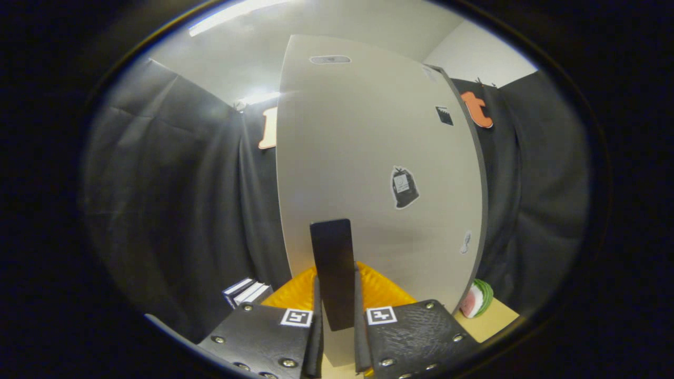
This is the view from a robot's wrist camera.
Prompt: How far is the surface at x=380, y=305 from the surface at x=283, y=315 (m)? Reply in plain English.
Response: The distance is about 0.055 m.

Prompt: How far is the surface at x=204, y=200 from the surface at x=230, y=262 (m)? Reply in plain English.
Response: The distance is about 0.339 m.

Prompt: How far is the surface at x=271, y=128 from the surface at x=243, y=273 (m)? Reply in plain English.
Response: The distance is about 0.855 m.

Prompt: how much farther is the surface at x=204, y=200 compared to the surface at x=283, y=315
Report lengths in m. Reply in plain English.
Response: Looks like 0.503 m.

